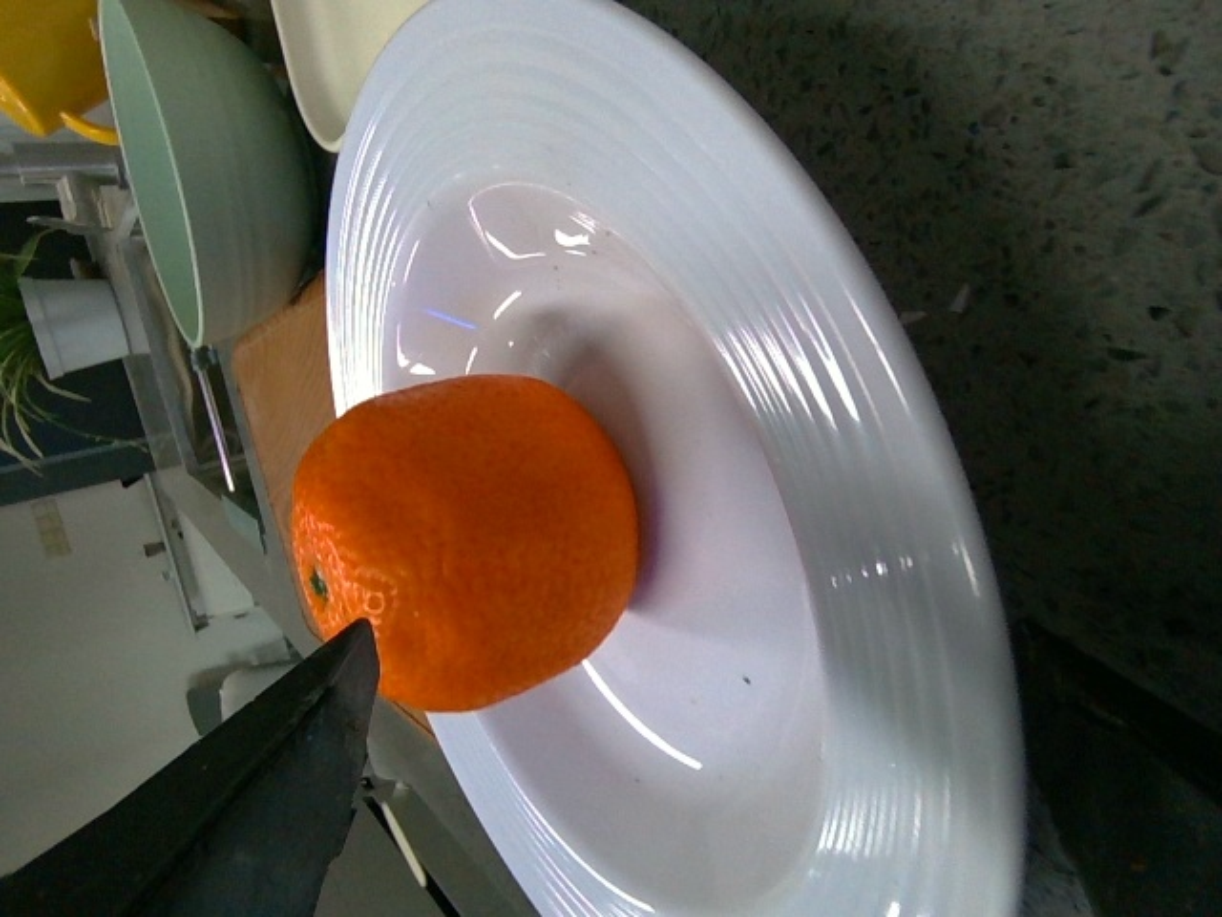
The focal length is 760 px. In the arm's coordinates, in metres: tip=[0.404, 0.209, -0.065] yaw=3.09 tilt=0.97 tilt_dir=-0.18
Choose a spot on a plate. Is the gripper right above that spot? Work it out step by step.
Plate: pixel (787, 736)
Spot straight below the gripper: (744, 607)
Gap right in the picture ≈ -0.009 m, ignoring height (the point only appears right of the landing spot because of the viewpoint)
Gap up in the picture ≈ -0.045 m
Picture right, in the arm's axes = (cos(yaw), sin(yaw)) = (cos(3.09), sin(3.09)) = (-0.999, 0.052)
Picture up, in the arm's axes = (-sin(yaw), cos(yaw)) = (-0.052, -0.999)
Move = gap right × picture right + gap up × picture up = -0.009 × (-0.999, 0.052) + (-0.045) × (-0.052, -0.999) = (0.011, 0.044) m
New position = tip + move = (0.404, 0.209) + (0.011, 0.044) = (0.415, 0.253) m
Distance to move = √(0.011² + 0.044²) = 0.045 m
Lined up (within 0.02 m)? 0.045 ≥ 0.02, so no
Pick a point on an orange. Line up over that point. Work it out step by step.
Orange: pixel (464, 507)
Spot straight below the gripper: (744, 607)
Gap right in the picture ≈ -0.056 m
Gap up in the picture ≈ -0.004 m
Picture right, in the arm's axes = (cos(yaw), sin(yaw)) = (cos(3.09), sin(3.09)) = (-0.999, 0.052)
Picture up, in the arm's axes = (-sin(yaw), cos(yaw)) = (-0.052, -0.999)
Move = gap right × picture right + gap up × picture up = -0.056 × (-0.999, 0.052) + (-0.004) × (-0.052, -0.999) = (0.056, 0.001) m
New position = tip + move = (0.404, 0.209) + (0.056, 0.001) = (0.460, 0.210) m
Distance to move = √(0.056² + 0.001²) = 0.056 m
Lined up before the move (within 0.02 m)? 0.056 ≥ 0.02, so no
